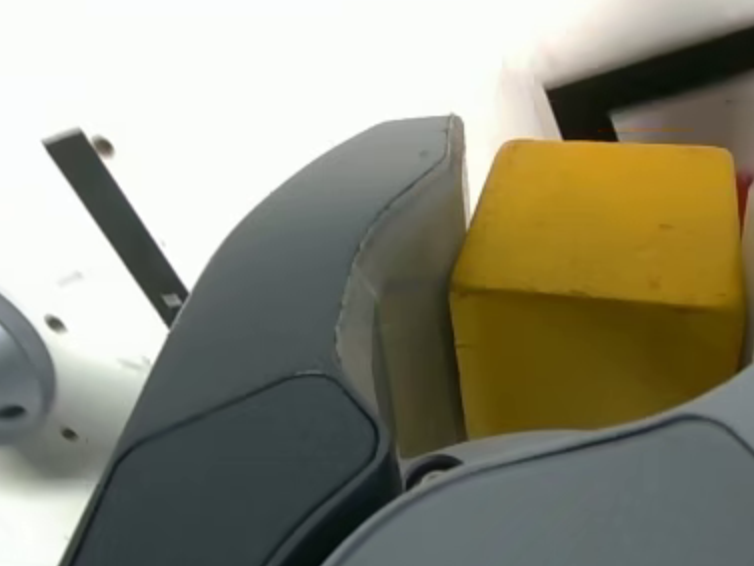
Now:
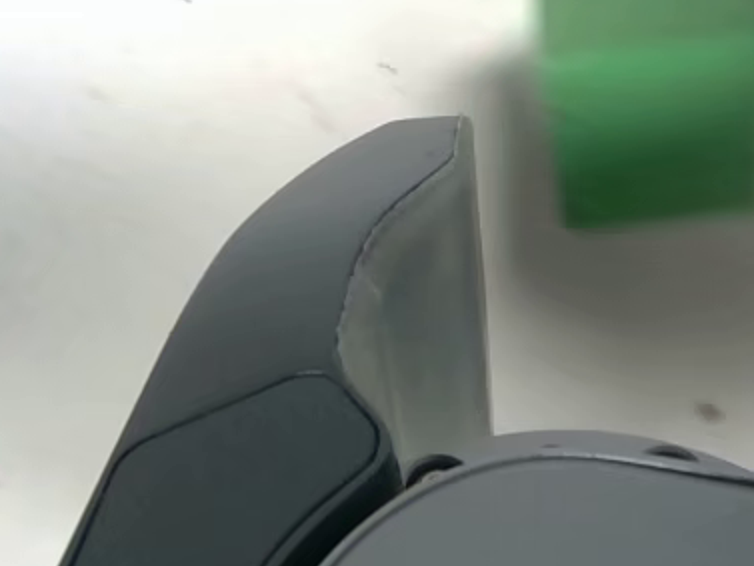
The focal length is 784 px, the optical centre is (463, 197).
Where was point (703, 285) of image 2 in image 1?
out of view
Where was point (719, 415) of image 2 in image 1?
out of view
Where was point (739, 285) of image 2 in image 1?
out of view
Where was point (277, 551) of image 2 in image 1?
on the gripper
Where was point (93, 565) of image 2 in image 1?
on the gripper
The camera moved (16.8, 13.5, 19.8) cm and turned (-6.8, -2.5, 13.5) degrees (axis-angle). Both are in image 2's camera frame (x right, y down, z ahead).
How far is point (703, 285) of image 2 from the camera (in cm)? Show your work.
Match in image 1: out of view, so can't triangulate
Depth by eye ≈ 21.7 cm
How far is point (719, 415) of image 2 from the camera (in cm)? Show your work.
Match in image 1: out of view, so can't triangulate
Depth by eye ≈ 25.1 cm
